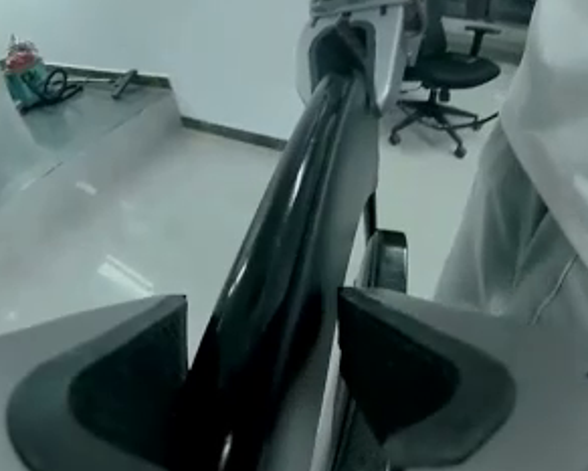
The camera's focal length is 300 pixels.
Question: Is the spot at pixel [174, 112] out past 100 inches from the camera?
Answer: nope

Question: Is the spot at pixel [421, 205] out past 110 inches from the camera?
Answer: nope

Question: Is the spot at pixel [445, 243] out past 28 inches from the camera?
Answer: yep

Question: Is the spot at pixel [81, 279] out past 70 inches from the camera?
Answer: nope

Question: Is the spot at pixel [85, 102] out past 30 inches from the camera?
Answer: yep

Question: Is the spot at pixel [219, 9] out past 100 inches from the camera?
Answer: nope

